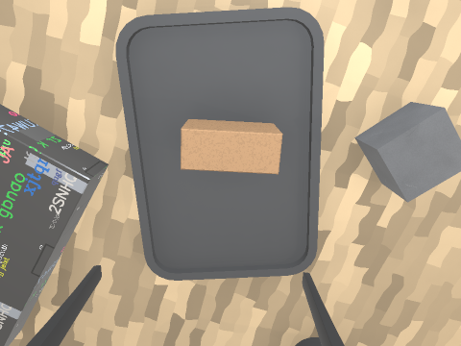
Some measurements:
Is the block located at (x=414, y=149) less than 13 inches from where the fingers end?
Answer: yes
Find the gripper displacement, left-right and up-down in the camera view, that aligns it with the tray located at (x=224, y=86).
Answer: The sideways and vertical offset from the gripper's axis to the tray is 0.2 inches right and 2.7 inches up.
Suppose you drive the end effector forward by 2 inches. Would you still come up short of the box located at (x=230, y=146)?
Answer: yes
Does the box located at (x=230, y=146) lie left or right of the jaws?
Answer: Horizontally, the box located at (x=230, y=146) is offset from the gripper to the right.
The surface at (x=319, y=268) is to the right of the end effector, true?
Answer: yes
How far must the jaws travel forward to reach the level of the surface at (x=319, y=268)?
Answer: Looking down the gripper's axis, the fingertips are behind the surface at (x=319, y=268) by 6.5 inches.
